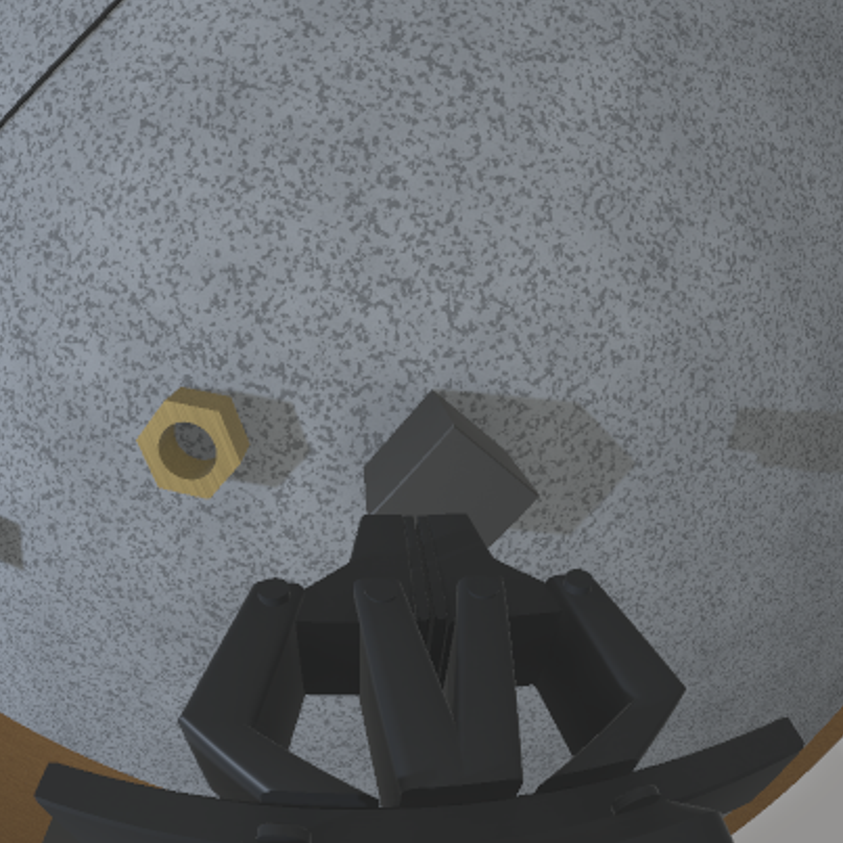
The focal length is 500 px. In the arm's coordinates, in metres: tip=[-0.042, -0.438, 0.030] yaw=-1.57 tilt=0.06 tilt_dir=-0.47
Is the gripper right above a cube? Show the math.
Cube: at (446, 471)
Where the gripper would land: (377, 391)
Gap right in the image ≈ 0.021 m
Gap up in the image ≈ -0.016 m
Image right, in the arm's axes = (cos(yaw), sin(yaw)) = (cos(-1.57), sin(-1.57)) = (0.001, -1.000)
Image up, in the arm's axes = (-sin(yaw), cos(yaw)) = (1.000, 0.001)
Move = gap right × image right + gap up × image up = 0.021 × (0.001, -1.000) + (-0.016) × (1.000, 0.001) = (-0.016, -0.021) m
Target = tip + move = (-0.042, -0.438) + (-0.016, -0.021) = (-0.058, -0.459) m
Length of the move = √((-0.016)² + (-0.021)²) = 0.026 m
Lined up (within 0.02 m)? 0.026 ≥ 0.02, so no
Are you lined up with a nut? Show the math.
Nut: at (183, 465)
Where the gripper would land: (377, 391)
Gap right in the image ≈ -0.082 m
Gap up in the image ≈ -0.029 m
Image right, in the arm's axes = (cos(yaw), sin(yaw)) = (cos(-1.57), sin(-1.57)) = (0.001, -1.000)
Image up, in the arm's axes = (-sin(yaw), cos(yaw)) = (1.000, 0.001)
Move = gap right × image right + gap up × image up = -0.082 × (0.001, -1.000) + (-0.029) × (1.000, 0.001) = (-0.029, 0.082) m
Target = tip + move = (-0.042, -0.438) + (-0.029, 0.082) = (-0.071, -0.356) m
Length of the move = √((-0.029)² + 0.082²) = 0.087 m
Lined up (within 0.02 m)? 0.087 ≥ 0.02, so no
